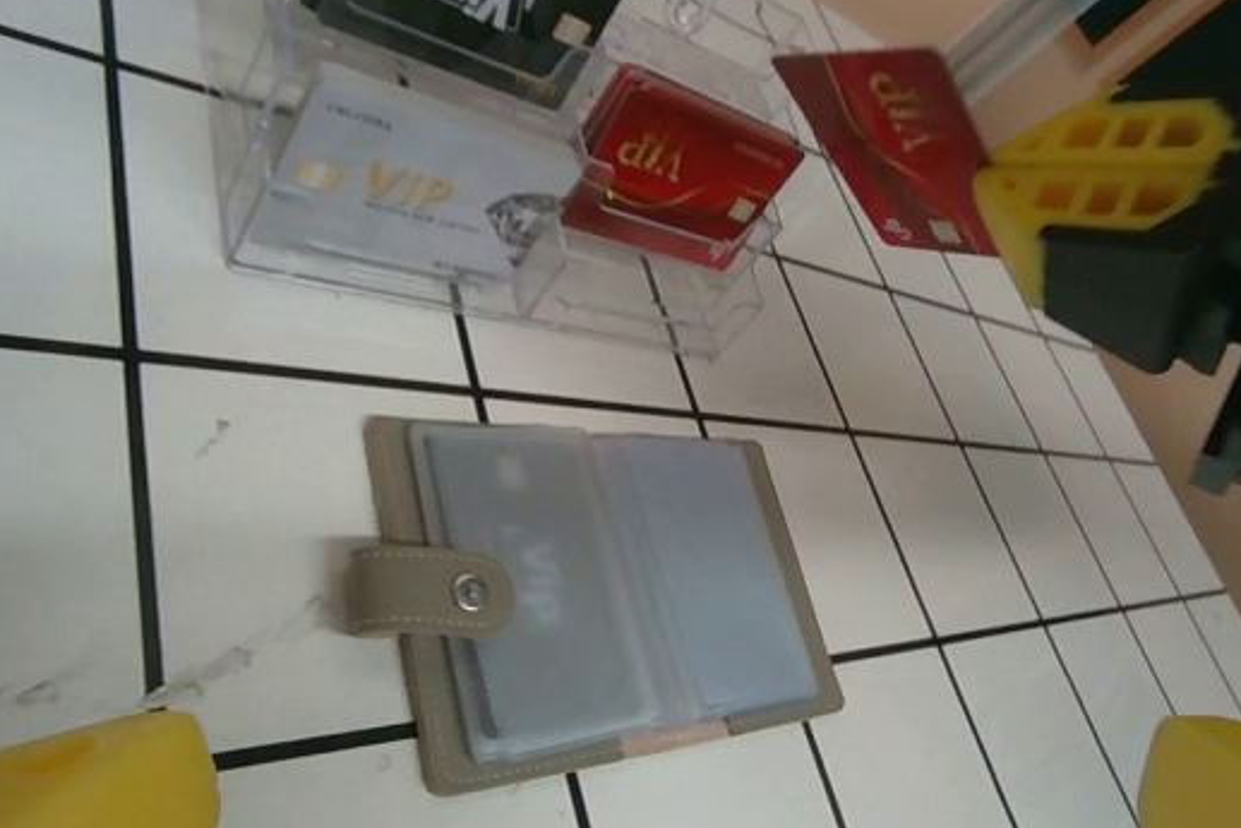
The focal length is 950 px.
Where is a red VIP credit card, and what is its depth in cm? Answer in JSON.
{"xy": [694, 166], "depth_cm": 33.9}
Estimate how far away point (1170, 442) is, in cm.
73.2
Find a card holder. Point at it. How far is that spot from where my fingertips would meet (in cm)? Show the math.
Where the fingertips would meet: at (679, 759), depth ≈ 9.4 cm
Card holder: at (618, 610), depth ≈ 27.9 cm
Forward = object depth − fingertip depth = 27.9 − 9.4 = 18.5 cm
Right of the fingertips ≈ -1.5 cm
Down from the fingertips ≈ 2.4 cm
Distance = √(forward² + right² + down²) = √(18.5² + (-1.5)² + 2.4²) = 18.7 cm
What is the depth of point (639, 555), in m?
0.30
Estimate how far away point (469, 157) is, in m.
0.28
